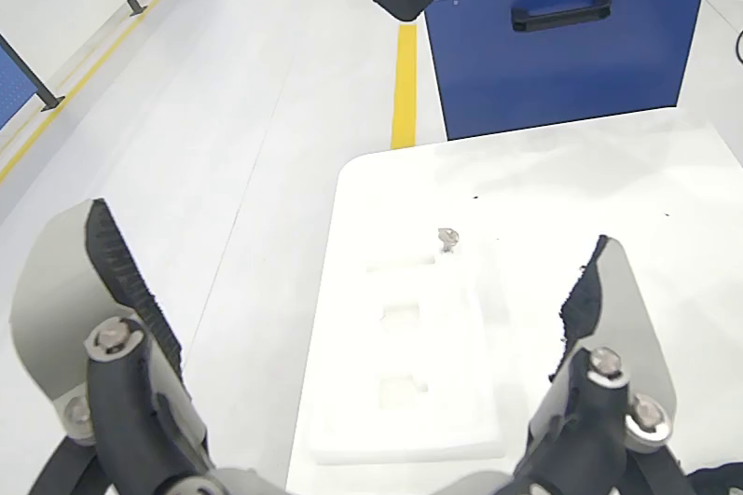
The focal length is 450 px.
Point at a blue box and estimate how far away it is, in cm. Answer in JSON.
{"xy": [623, 56], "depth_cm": 70.4}
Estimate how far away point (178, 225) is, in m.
1.828
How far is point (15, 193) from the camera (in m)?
2.374
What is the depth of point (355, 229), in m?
0.663
